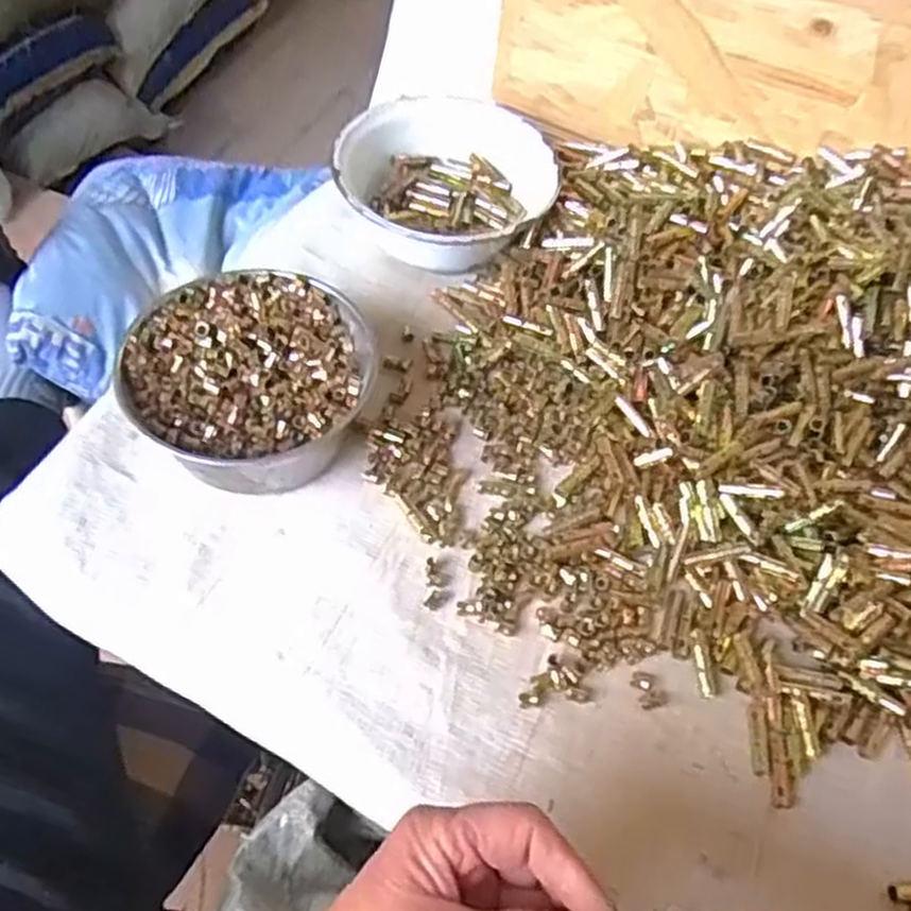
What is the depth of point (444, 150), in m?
0.638
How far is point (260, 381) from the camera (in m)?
0.518
